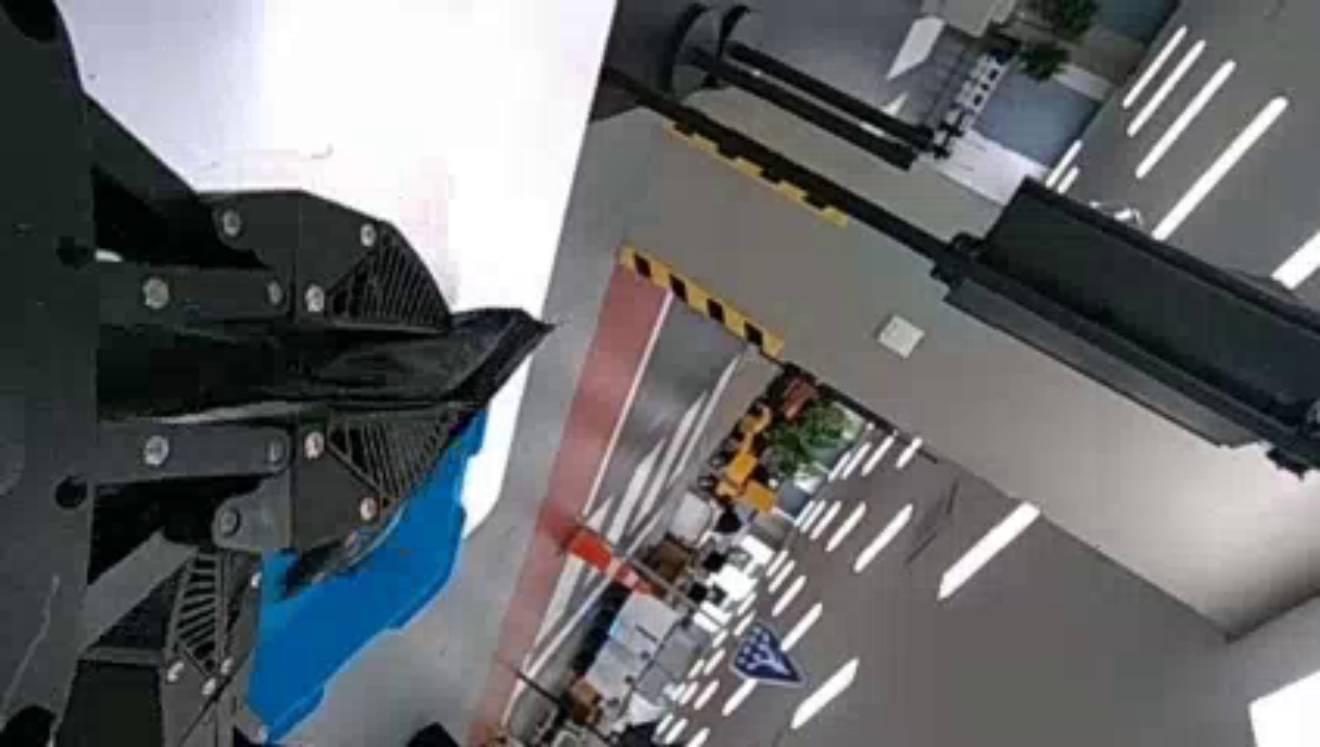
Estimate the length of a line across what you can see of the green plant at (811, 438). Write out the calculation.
True size ≈ 96.0 cm
Edges: (769, 447), (842, 432)
Size in the image = √((842 − 769)² + (447 − 432)²) = 75 px
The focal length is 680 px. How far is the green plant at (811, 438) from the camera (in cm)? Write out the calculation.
Depth = focal length × true size ÷ size in the image = 680 × 96.0 ÷ 75 = 870.4 cm
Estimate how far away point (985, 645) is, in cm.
401.1
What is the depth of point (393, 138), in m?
0.408
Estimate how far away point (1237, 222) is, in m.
4.351
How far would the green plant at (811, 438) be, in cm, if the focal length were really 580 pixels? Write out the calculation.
Depth = focal length × true size ÷ size in the image = 580 × 96.0 ÷ 75 = 742.4 cm
